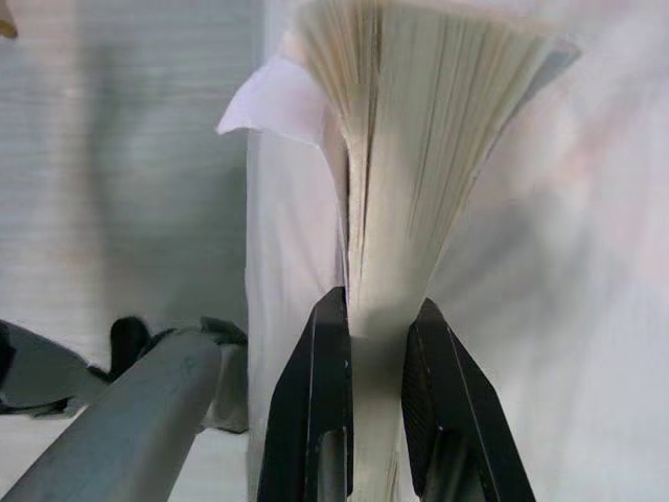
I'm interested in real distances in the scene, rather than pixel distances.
**If I drew a straight line from pixel (456, 81) to pixel (442, 470), how long would it be?**
about 61 millimetres

**Where along the depth axis is pixel (343, 56), counting from the camera?**
about 63 millimetres

**Where along the depth axis is pixel (421, 346), counting from the camera?**
about 74 millimetres

**Would pixel (335, 150) be more than 100 millimetres from the camera in this shot?**
no

**Which lies at a shorter distance from the camera: pixel (202, 384) or pixel (442, 470)?**
pixel (442, 470)

**Estimate the distance between the camera and pixel (456, 81).**
about 64 millimetres

